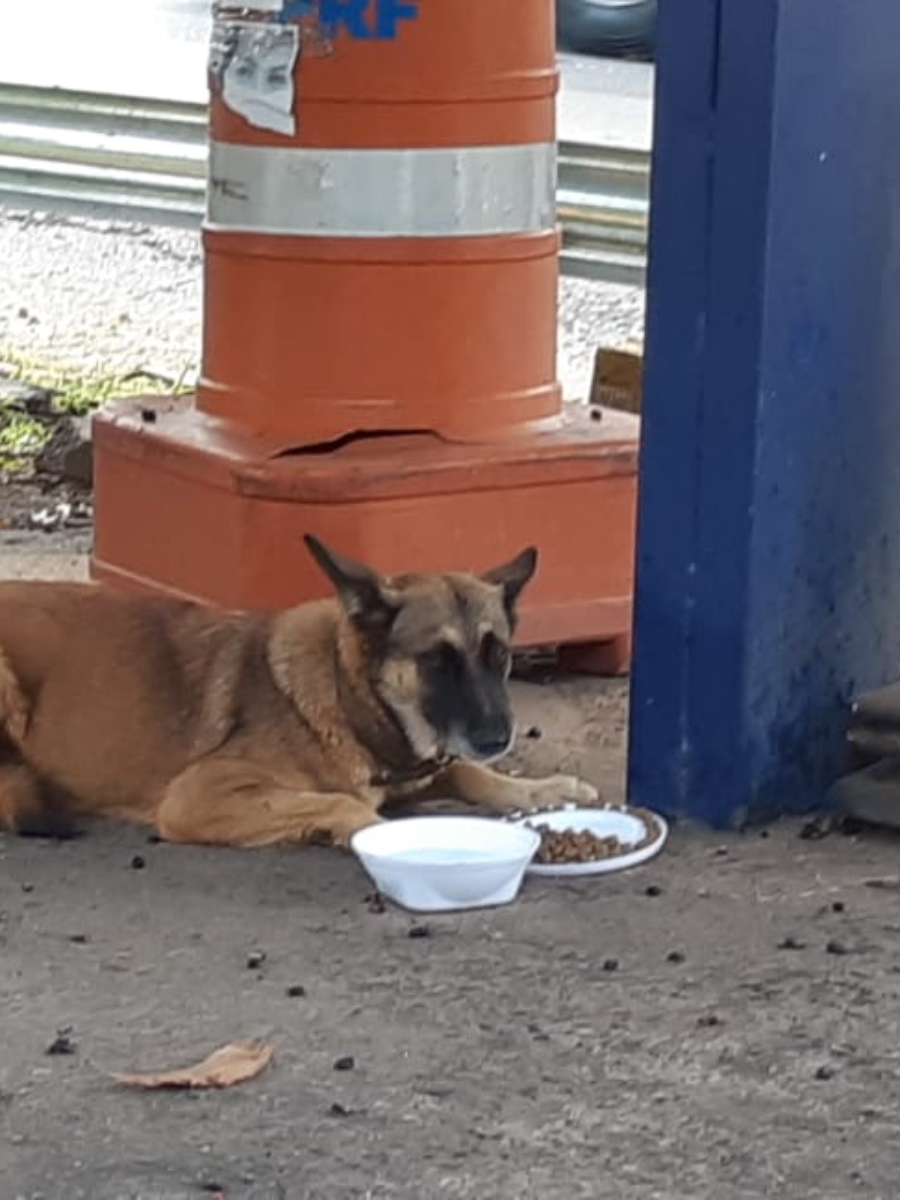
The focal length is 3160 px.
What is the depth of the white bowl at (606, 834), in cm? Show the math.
Endpoints: (539, 843), (669, 834)
Physical size ≈ 23.3 cm
Size in pixels = √((669 - 539)² + (843 - 834)²) = 130 px
Depth = focal length · physical size / size in pixels = 3160 · 23.3 / 130 = 566.4 cm
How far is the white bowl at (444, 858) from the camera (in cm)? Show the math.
Endpoints: (350, 845), (539, 845)
Physical size ≈ 31.6 cm
Size in pixels = 539 - 350 = 189 px
Depth = focal length · physical size / size in pixels = 3160 · 31.6 / 189 = 528.3 cm
